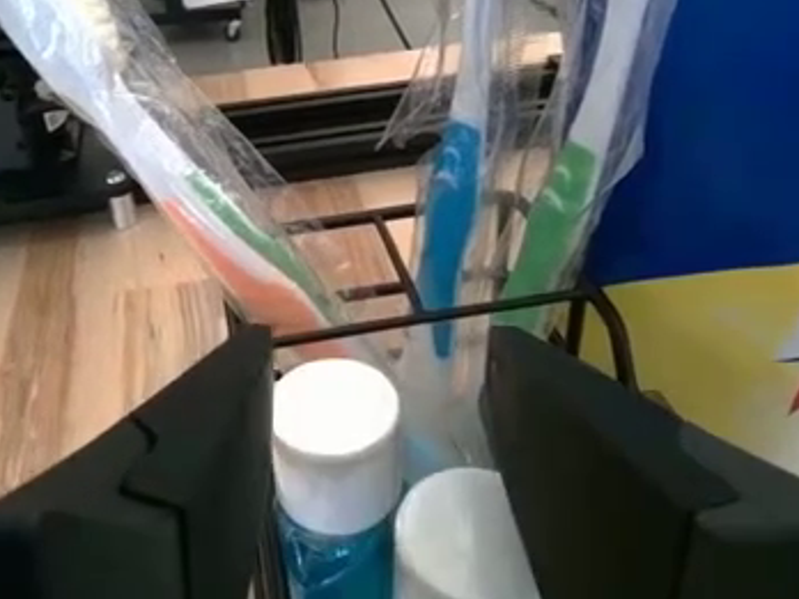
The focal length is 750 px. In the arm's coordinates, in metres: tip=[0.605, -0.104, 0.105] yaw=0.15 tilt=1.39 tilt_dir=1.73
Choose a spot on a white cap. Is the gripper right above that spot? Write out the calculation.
White cap: at (338, 473)
Spot straight below the gripper: (381, 402)
Error right in the picture ≈ -0.008 m
Error up in the picture ≈ -0.010 m
Picture right, in the arm's axes = (cos(yaw), sin(yaw)) = (cos(0.15), sin(0.15)) = (0.989, 0.149)
Picture up, in the arm's axes = (-sin(yaw), cos(yaw)) = (-0.149, 0.989)
Move = error right × picture right + error up × picture up = -0.008 × (0.989, 0.149) + (-0.010) × (-0.149, 0.989) = (-0.006, -0.011) m
Target = tip + move = (0.605, -0.104) + (-0.006, -0.011) = (0.599, -0.115) m
Distance to move = √((-0.006)² + (-0.011)²) = 0.013 m
Lined up (within 0.02 m)? 0.013 < 0.02, so yes
